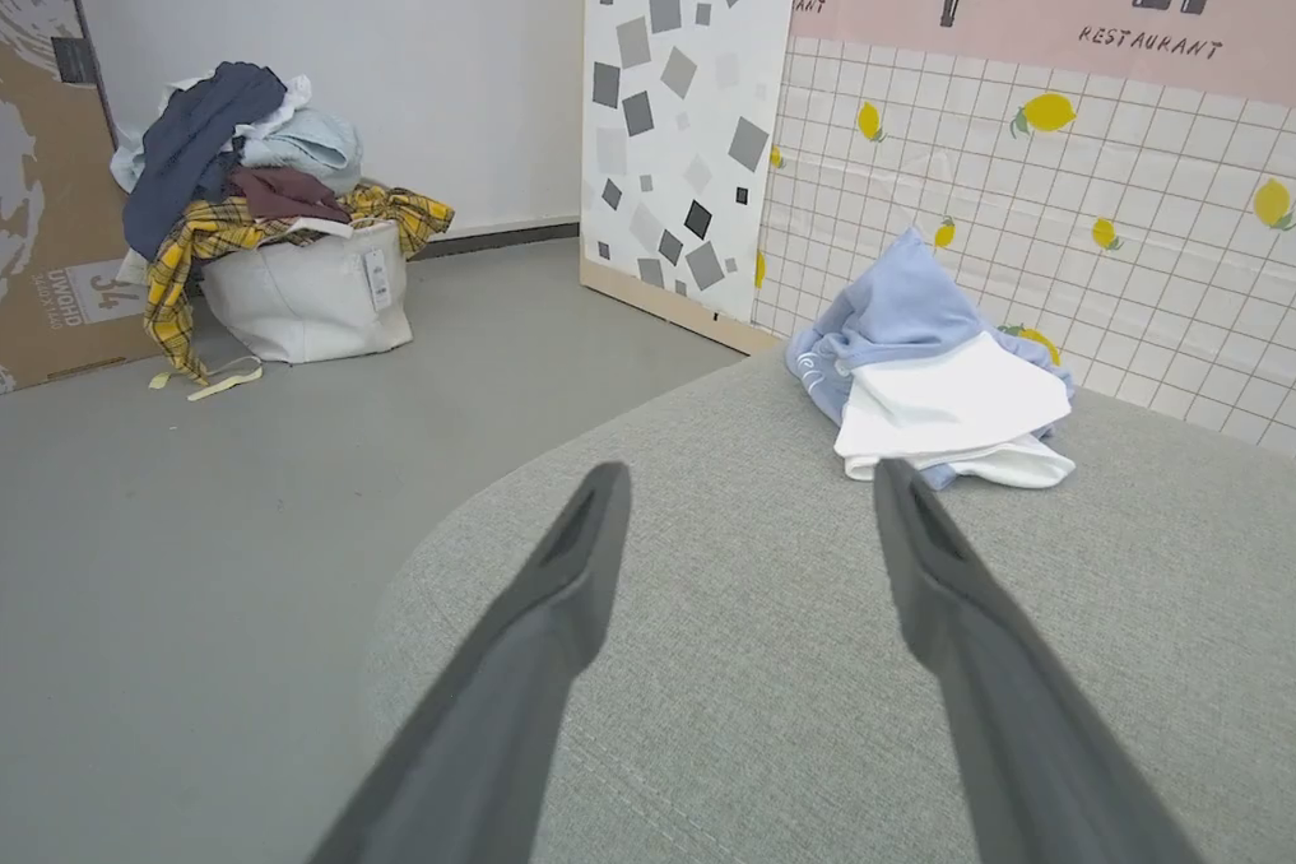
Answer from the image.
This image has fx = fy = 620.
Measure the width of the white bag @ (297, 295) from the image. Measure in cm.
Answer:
22 centimetres.
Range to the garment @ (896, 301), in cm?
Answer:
36 centimetres.
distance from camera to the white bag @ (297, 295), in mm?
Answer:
1087 millimetres.
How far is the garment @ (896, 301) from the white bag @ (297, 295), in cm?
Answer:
114 centimetres.
